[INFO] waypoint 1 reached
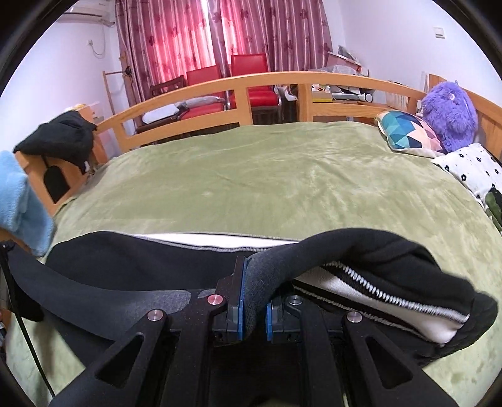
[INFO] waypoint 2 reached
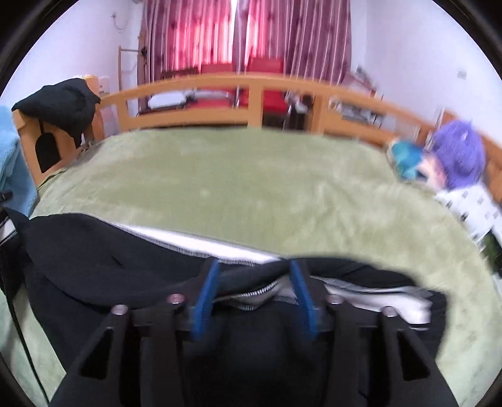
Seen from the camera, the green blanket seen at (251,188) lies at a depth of four hundred fifty-three millimetres.
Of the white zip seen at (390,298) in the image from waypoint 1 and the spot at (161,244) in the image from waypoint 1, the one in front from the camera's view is the white zip seen at (390,298) in the image from waypoint 1.
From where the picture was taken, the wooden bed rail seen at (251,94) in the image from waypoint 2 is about six hundred seventy-four millimetres away.
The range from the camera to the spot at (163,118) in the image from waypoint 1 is one thousand four hundred twenty-two millimetres.
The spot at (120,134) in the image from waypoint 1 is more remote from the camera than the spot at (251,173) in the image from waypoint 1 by two hundred forty-three millimetres.
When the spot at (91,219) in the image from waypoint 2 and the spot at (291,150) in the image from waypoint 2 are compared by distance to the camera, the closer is the spot at (91,219) in the image from waypoint 2.
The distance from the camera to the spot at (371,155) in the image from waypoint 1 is five hundred fifty-four millimetres.
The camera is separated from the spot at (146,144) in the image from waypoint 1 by eight hundred forty-one millimetres.
